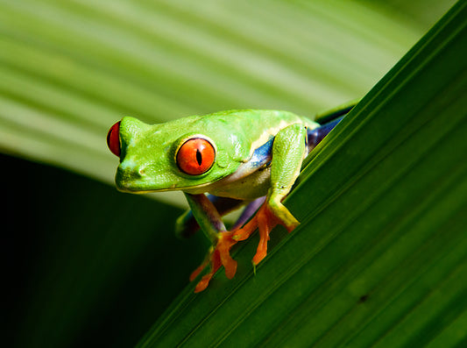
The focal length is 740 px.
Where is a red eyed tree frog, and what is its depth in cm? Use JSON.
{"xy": [221, 171], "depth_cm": 16.6}
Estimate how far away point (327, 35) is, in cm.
20.1
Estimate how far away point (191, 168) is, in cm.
15.5
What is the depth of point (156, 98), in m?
0.19
